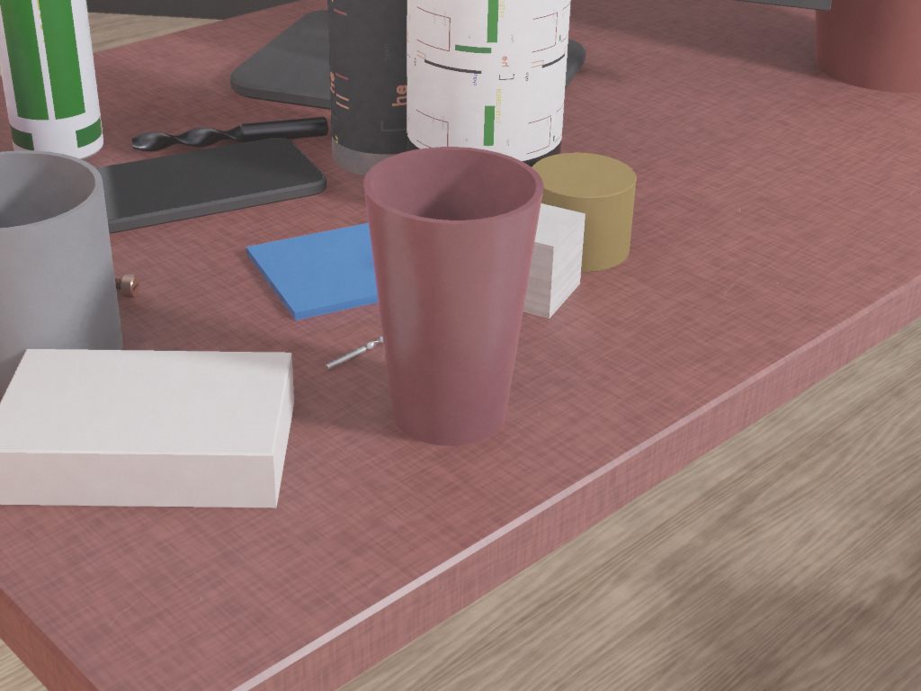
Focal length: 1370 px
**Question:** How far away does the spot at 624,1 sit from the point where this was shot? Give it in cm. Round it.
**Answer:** 112cm

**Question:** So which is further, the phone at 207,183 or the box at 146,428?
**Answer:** the phone

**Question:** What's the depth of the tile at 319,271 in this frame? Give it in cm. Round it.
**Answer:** 71cm

